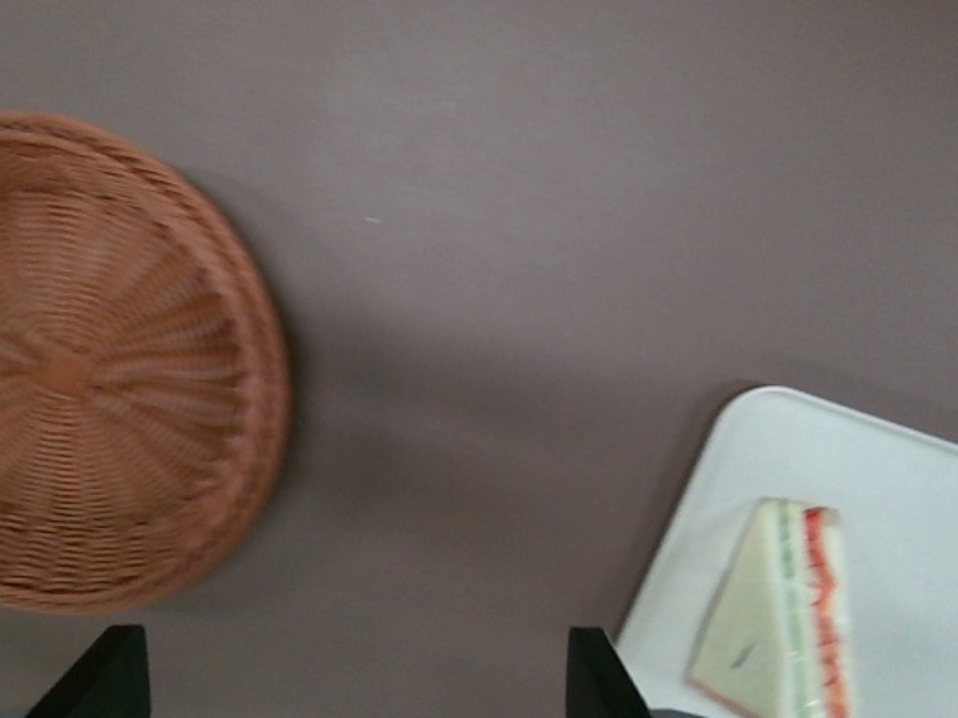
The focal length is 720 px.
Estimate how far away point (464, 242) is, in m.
0.433
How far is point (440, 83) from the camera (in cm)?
41.2
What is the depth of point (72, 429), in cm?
45.8
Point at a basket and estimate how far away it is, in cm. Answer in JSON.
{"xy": [43, 364], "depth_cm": 44.9}
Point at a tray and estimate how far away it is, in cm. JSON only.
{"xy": [909, 493], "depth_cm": 45.6}
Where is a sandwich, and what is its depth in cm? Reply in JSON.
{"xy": [779, 619], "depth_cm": 41.0}
